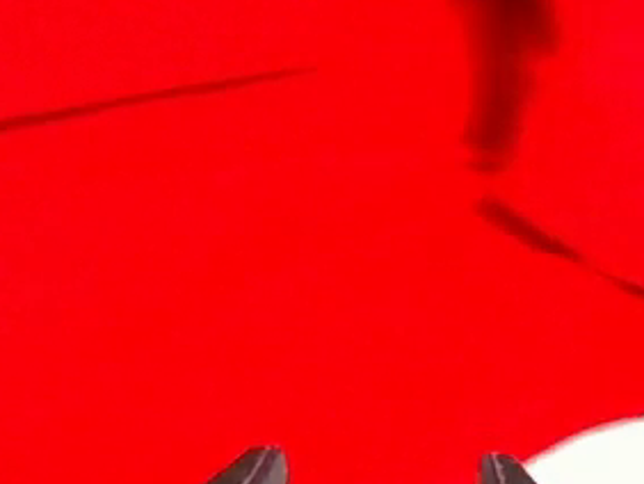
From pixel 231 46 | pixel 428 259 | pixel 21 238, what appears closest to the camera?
pixel 21 238

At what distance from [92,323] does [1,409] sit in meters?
0.02

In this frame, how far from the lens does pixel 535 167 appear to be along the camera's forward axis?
0.824 ft

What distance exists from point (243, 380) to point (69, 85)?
7.0 cm

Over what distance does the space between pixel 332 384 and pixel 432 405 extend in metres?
0.03

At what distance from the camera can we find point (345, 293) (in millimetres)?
219

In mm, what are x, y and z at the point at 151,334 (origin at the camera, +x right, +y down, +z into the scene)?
(-35, 20, 191)

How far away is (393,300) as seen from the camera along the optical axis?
226 millimetres

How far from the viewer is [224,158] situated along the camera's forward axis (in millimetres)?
203

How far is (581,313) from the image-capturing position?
26.4cm

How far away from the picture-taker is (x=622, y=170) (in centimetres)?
26.8

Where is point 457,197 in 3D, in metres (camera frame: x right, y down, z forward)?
(0.036, -0.012, 0.240)

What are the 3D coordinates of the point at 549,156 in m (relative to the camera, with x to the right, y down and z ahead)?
(0.064, -0.024, 0.253)

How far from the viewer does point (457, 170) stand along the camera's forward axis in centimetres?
24.1

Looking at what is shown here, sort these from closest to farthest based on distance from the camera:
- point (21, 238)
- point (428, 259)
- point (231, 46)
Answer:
point (21, 238) < point (231, 46) < point (428, 259)

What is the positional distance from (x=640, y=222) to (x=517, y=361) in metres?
0.06

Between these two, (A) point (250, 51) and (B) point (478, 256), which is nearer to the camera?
(A) point (250, 51)

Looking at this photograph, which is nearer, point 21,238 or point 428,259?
point 21,238

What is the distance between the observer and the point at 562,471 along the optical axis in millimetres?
262

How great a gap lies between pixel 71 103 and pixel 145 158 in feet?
0.06

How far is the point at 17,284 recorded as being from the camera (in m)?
0.18

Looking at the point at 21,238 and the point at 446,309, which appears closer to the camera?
the point at 21,238

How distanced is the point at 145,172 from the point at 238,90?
0.03 metres
